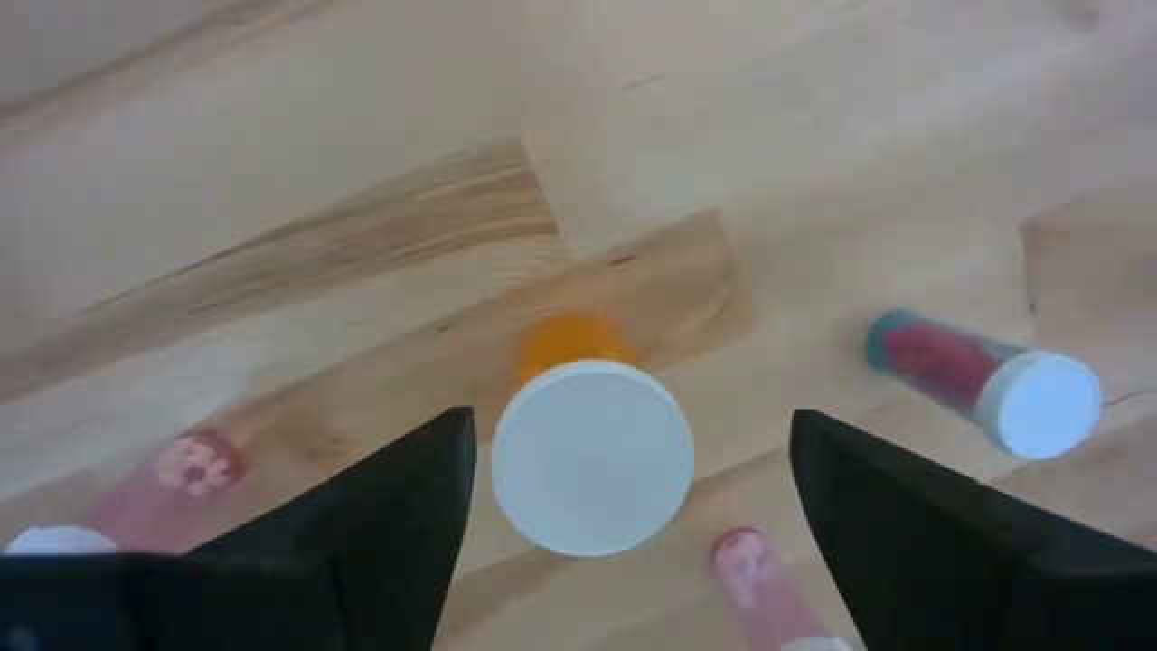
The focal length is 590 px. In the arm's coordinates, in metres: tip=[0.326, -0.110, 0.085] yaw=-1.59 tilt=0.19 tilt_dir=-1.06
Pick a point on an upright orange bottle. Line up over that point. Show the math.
Upright orange bottle: at (592, 451)
Where the gripper would land: (621, 406)
Offset right in the picture ~ -0.006 m
Offset up in the picture ~ -0.009 m
Picture right, in the arm's axes = (cos(yaw), sin(yaw)) = (cos(-1.59), sin(-1.59)) = (-0.019, -1.000)
Picture up, in the arm's axes = (-sin(yaw), cos(yaw)) = (1.000, -0.019)
Move = offset right * picture right + offset up * picture up = -0.006 * (-0.019, -1.000) + (-0.009) * (1.000, -0.019) = (-0.009, 0.006) m
New position = tip + move = (0.326, -0.110) + (-0.009, 0.006) = (0.317, -0.104) m
Distance to move = sqrt((-0.009)**2 + 0.006**2) = 0.011 m
Lined up before the move (within 0.02 m)? 0.011 < 0.02, so yes
